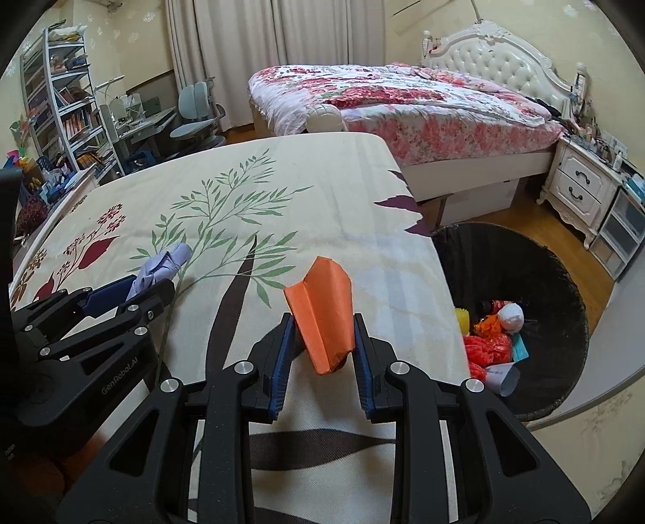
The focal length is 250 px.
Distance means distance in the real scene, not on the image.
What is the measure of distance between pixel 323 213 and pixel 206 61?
9.298 feet

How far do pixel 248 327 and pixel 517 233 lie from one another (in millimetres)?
368

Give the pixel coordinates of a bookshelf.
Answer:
[60,100]

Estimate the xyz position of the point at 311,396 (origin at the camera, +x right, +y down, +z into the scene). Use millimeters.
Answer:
(-7, 73, 120)

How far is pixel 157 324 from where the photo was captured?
15.2 cm

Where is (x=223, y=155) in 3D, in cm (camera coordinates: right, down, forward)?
(-16.7, -17.4, 36.5)

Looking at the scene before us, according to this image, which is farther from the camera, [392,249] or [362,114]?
[362,114]

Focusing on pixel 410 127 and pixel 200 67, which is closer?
pixel 410 127

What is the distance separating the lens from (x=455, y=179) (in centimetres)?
87.7

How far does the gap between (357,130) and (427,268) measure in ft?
1.833

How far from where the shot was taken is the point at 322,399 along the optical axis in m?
0.119

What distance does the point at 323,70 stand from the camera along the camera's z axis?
63.37 inches

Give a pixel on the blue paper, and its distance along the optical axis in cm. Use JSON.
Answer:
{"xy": [161, 265], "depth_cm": 14.9}

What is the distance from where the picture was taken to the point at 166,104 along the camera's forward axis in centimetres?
195.3

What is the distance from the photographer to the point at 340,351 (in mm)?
95

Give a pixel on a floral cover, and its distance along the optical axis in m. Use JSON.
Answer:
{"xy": [403, 105], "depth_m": 0.628}

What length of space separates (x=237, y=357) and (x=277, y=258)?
0.082m

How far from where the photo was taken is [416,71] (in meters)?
1.510

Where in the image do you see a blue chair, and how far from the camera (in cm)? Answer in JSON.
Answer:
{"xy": [198, 108], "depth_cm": 187.5}

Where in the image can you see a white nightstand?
(581, 189)

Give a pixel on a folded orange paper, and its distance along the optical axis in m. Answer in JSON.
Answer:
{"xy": [322, 310], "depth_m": 0.109}

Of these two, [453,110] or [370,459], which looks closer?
[370,459]

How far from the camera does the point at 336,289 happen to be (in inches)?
4.39
